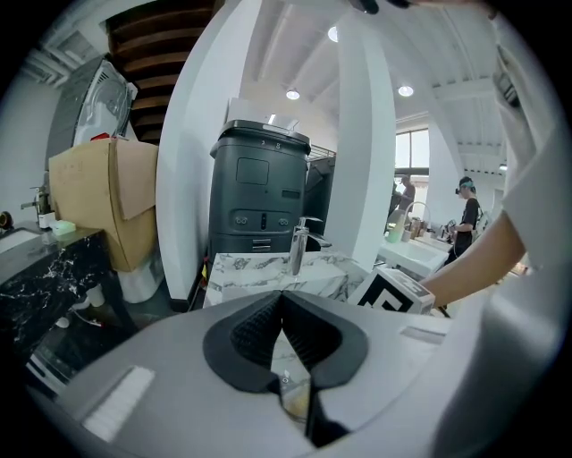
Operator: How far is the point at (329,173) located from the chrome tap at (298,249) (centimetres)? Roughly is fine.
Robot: 78 centimetres
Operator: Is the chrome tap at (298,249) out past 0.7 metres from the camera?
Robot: No
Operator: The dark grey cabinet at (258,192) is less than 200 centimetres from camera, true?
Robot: Yes
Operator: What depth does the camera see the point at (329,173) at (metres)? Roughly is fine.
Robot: 0.92 metres
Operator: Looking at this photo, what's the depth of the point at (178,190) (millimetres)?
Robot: 507 millimetres
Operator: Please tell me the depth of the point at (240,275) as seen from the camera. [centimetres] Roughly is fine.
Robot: 35 centimetres
